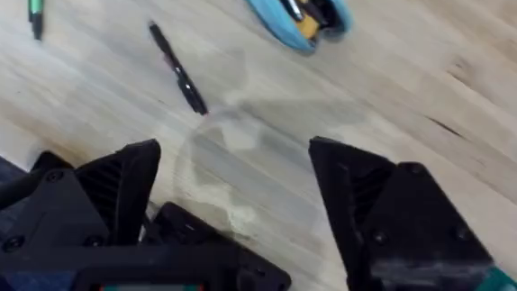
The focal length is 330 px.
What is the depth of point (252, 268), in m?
0.436
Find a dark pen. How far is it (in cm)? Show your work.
Location: (187, 87)
Opposite edges: (150, 22), (204, 115)
Apparent size = √((204 − 150)² + (115 − 22)²) = 108 px
Actual size ≈ 13.3 cm
Distance from the camera = focal length × actual size / apparent size = 330 × 13.3 / 108 = 40.6 cm
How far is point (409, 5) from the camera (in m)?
0.412
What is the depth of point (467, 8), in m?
0.411
